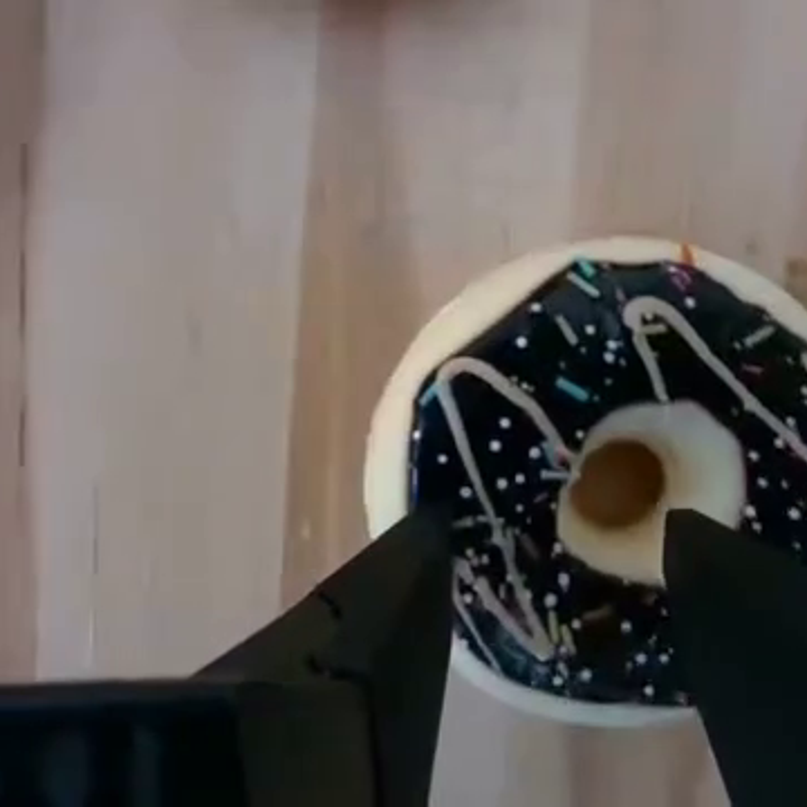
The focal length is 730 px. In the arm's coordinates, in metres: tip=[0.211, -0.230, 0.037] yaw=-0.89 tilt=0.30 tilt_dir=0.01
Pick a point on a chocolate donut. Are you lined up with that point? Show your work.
Chocolate donut: at (642, 469)
Spot straight below the gripper: (547, 516)
Offset right in the image ≈ 0.019 m
Offset up in the image ≈ 0.006 m
Image right, in the arm's axes = (cos(yaw), sin(yaw)) = (cos(-0.89), sin(-0.89)) = (0.629, -0.777)
Image up, in the arm's axes = (-sin(yaw), cos(yaw)) = (0.777, 0.629)
Move = offset right × image right + offset up × image up = 0.019 × (0.629, -0.777) + 0.006 × (0.777, 0.629) = (0.017, -0.011) m
New position = tip + move = (0.211, -0.230) + (0.017, -0.011) = (0.228, -0.241) m
Distance to move = √(0.017² + (-0.011)²) = 0.02025 m
Lined up (within 0.02 m)? 0.02025 ≥ 0.02, so no
